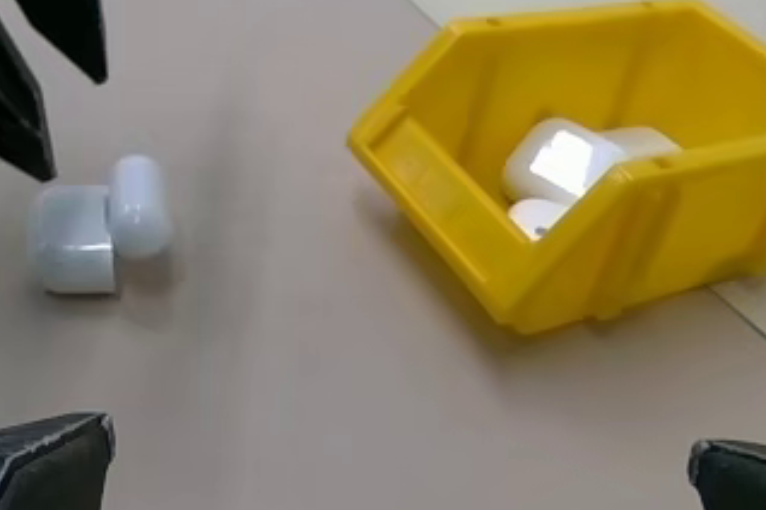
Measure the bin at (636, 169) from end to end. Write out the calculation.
True size ≈ 14.8 cm
Edge pixels: (472, 19), (748, 273)
Size in pixels = √((748 − 472)² + (273 − 19)²) = 375 px
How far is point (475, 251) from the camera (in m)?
0.325
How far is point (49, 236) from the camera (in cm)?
32.1
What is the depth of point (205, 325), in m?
0.325
